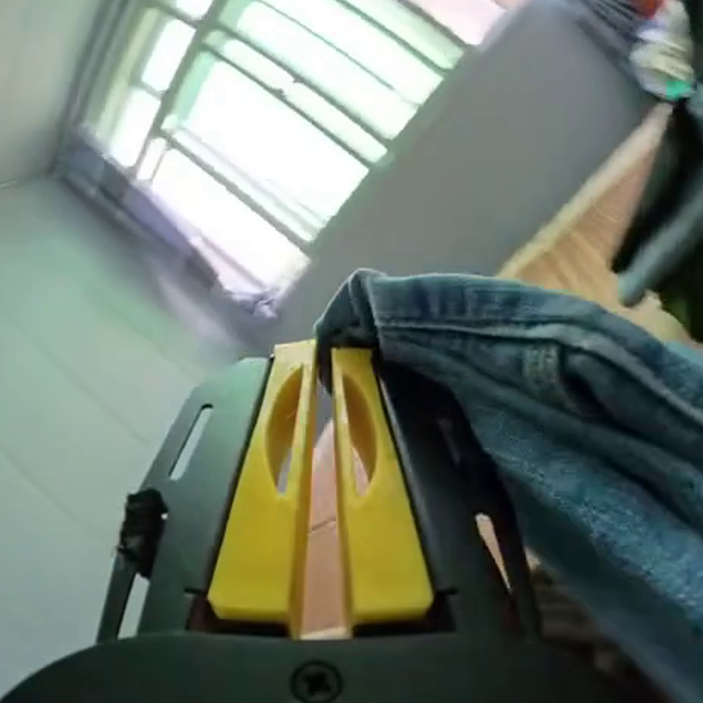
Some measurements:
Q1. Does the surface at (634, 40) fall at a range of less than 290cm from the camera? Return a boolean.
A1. True

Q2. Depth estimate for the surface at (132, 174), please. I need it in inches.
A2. 121.7in

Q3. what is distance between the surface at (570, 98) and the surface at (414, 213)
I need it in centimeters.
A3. 113.7cm

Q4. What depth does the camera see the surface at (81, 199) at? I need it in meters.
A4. 3.264m

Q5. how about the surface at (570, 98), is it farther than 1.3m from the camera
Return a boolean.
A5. True

